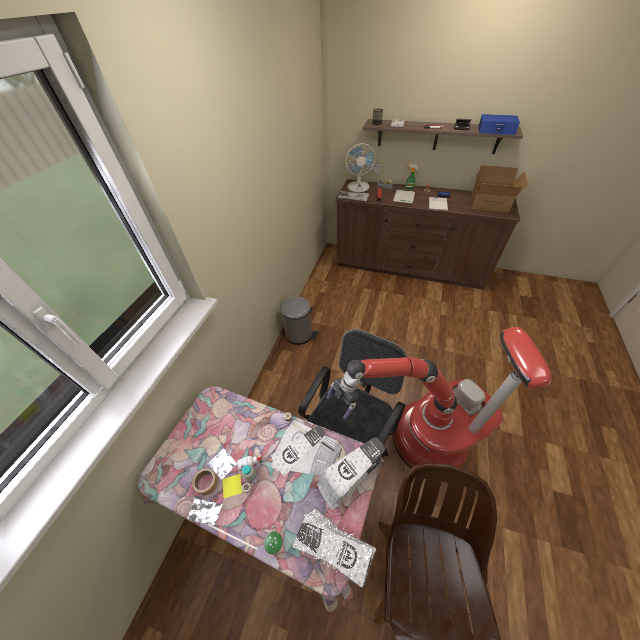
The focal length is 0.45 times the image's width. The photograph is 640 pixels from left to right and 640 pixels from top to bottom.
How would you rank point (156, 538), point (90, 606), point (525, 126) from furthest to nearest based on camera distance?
point (525, 126), point (156, 538), point (90, 606)

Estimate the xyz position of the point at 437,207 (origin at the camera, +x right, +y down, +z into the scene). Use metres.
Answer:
(1.011, -0.968, 2.618)

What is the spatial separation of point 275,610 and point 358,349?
1404 millimetres

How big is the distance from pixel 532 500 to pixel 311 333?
6.187 feet

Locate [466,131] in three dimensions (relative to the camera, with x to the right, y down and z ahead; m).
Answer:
(1.129, -1.452, 2.345)

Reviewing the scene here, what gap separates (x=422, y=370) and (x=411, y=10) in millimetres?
2499

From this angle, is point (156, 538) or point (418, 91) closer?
point (156, 538)

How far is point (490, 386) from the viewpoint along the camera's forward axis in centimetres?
235.6

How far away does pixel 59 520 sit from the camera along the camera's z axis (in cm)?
105.9

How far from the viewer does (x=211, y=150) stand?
56.05 inches

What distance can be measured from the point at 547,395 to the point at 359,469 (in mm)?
1882

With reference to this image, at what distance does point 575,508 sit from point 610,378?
1.14m

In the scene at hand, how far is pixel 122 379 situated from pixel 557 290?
3.68m

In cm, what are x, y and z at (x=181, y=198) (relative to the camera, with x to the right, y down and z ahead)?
(-59.3, -52.1, 130.4)

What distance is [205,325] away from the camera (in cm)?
165.6

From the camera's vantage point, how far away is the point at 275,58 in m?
1.79

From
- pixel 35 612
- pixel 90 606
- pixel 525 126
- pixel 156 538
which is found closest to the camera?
pixel 35 612

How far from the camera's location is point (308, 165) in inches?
104.00

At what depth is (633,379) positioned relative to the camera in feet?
7.70

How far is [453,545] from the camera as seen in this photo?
1371 millimetres

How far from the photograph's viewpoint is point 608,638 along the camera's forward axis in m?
1.45

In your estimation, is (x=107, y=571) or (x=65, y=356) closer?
(x=65, y=356)

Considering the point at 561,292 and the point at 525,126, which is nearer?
the point at 525,126
